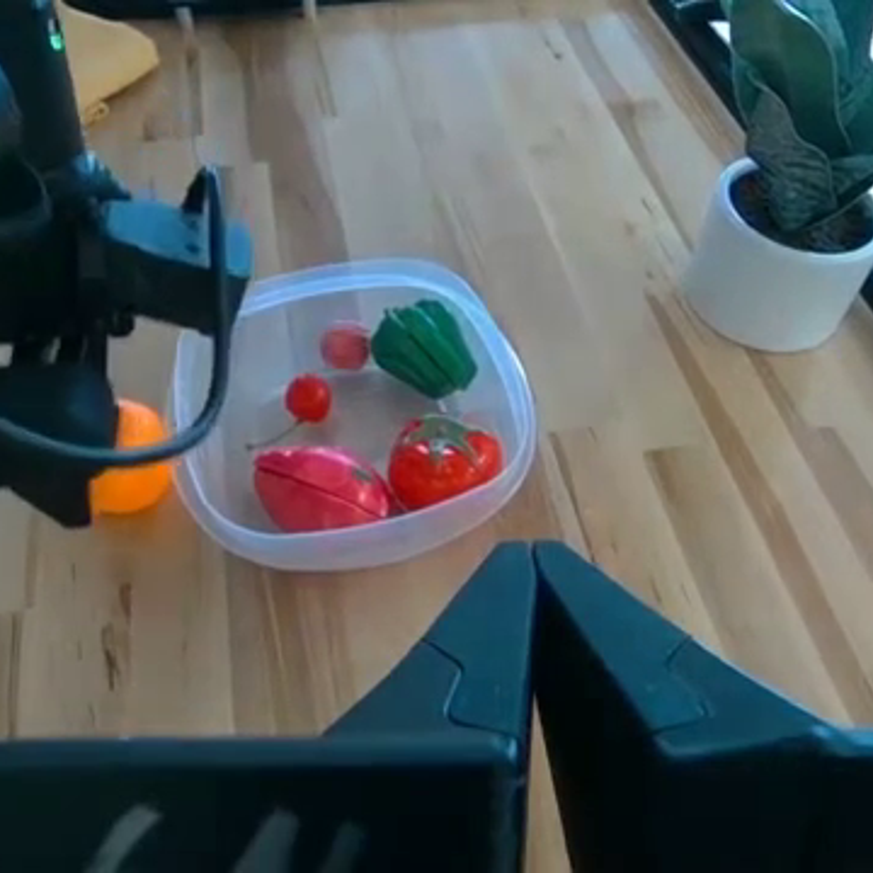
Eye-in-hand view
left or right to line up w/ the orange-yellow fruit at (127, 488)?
left
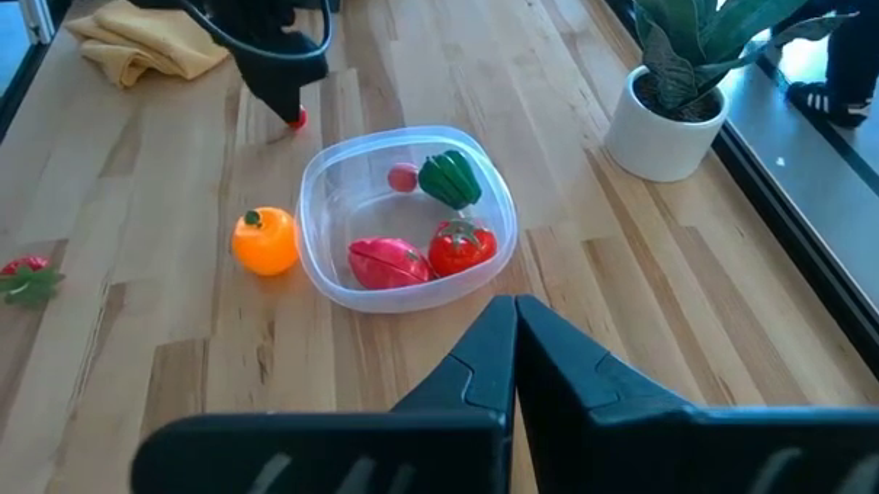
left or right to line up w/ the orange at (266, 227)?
left
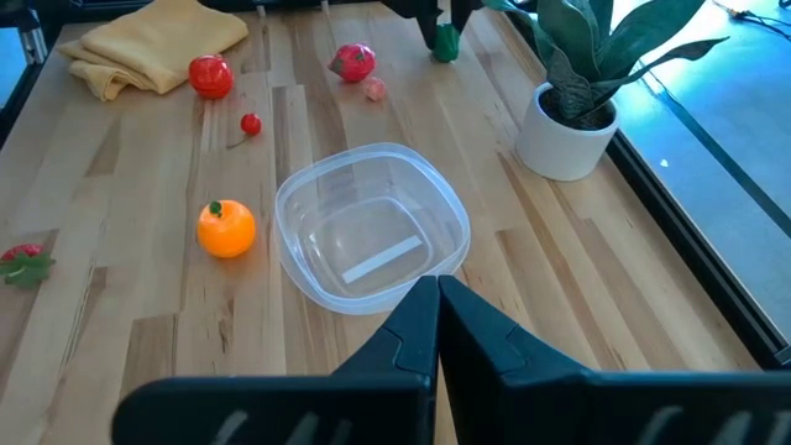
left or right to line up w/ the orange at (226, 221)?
left
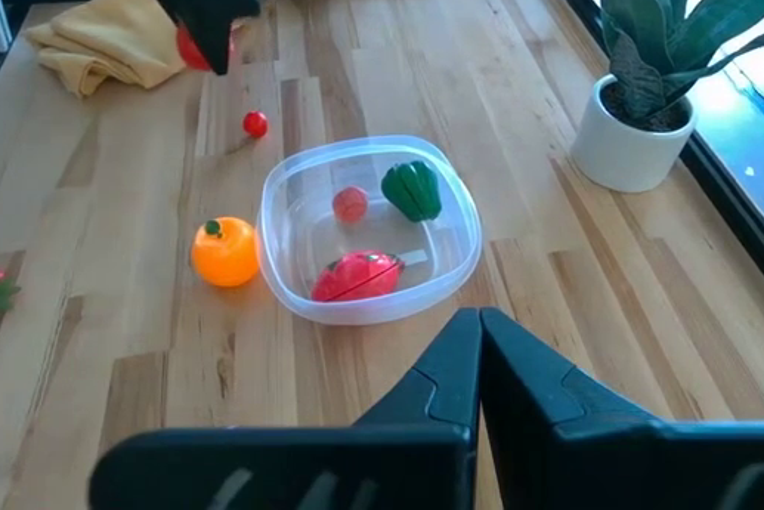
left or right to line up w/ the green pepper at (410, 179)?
left
